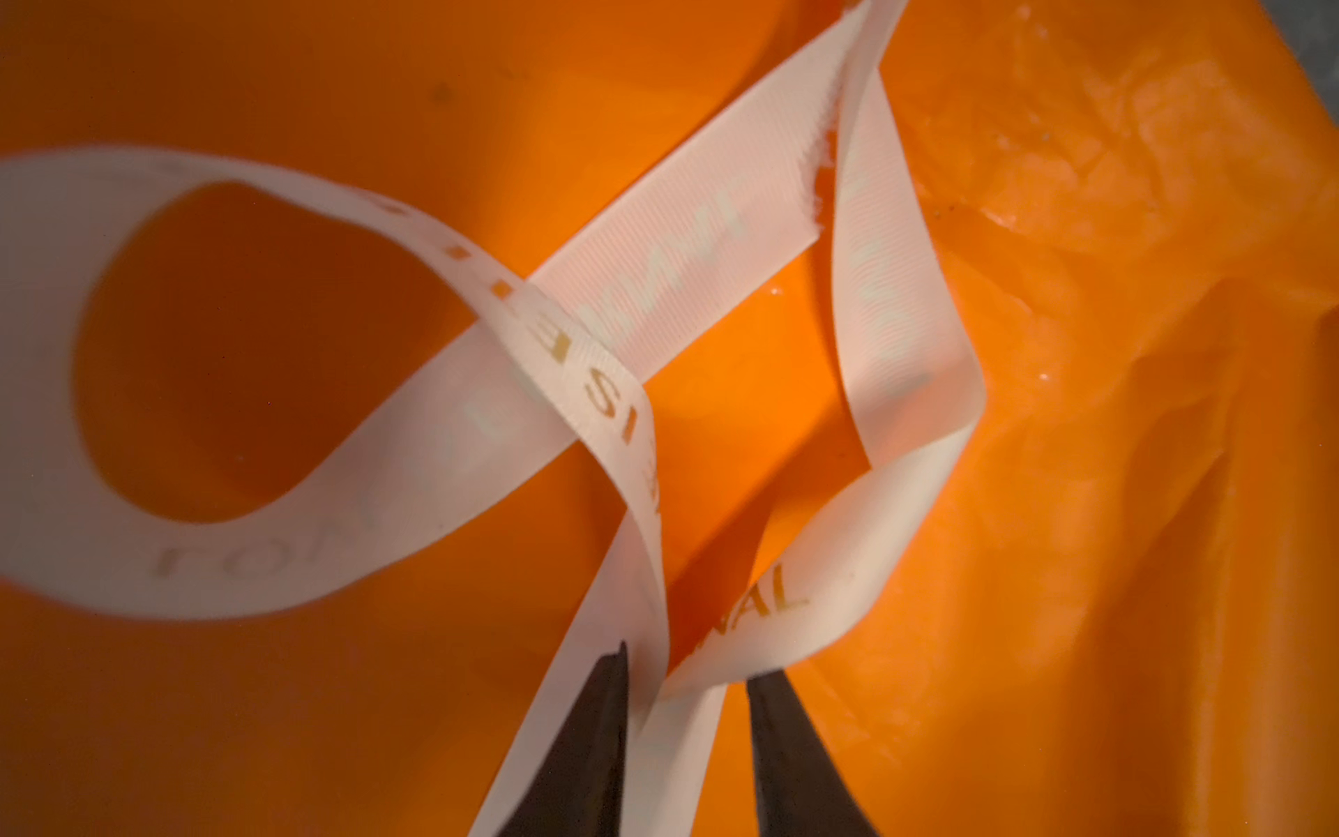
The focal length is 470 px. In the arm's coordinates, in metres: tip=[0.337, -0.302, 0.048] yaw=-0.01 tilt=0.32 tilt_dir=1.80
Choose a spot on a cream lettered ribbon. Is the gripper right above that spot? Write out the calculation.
Cream lettered ribbon: pixel (579, 289)
Going straight down, the gripper lands at: (674, 684)
Gap right in the picture ≈ -0.016 m
Gap up in the picture ≈ 0.073 m
Picture right, in the arm's axes = (cos(yaw), sin(yaw)) = (cos(-0.01), sin(-0.01)) = (1.000, -0.010)
Picture up, in the arm's axes = (-sin(yaw), cos(yaw)) = (0.010, 1.000)
Move = gap right × picture right + gap up × picture up = -0.016 × (1.000, -0.010) + 0.073 × (0.010, 1.000) = (-0.015, 0.073) m
Target = tip + move = (0.337, -0.302) + (-0.015, 0.073) = (0.322, -0.229) m
Distance to move = √((-0.015)² + 0.073²) = 0.075 m
Lined up (within 0.02 m)? 0.075 ≥ 0.02, so no
